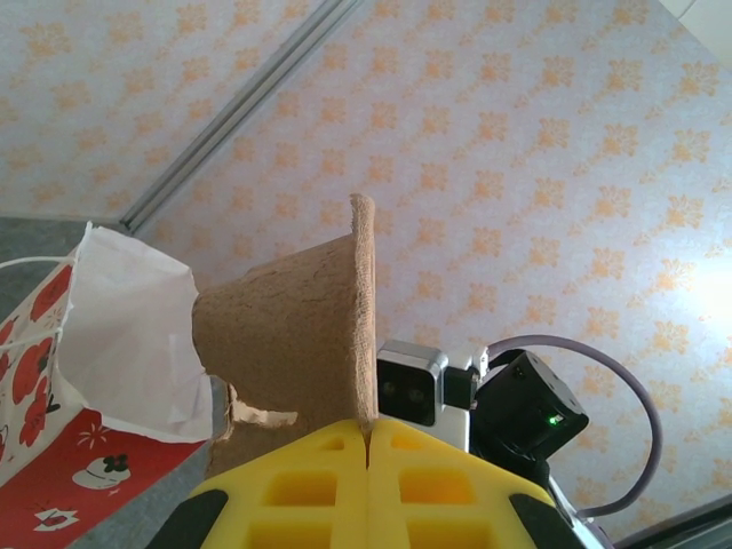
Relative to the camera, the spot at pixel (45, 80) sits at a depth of 22.7 inches.
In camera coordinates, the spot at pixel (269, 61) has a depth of 31.9 inches.
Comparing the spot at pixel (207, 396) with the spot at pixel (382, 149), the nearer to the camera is the spot at pixel (207, 396).
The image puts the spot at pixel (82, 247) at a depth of 15.8 inches.
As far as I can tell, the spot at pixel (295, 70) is 32.5 inches from the camera.
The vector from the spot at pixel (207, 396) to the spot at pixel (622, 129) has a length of 27.7 inches.
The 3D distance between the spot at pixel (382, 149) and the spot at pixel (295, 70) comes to 8.8 inches.
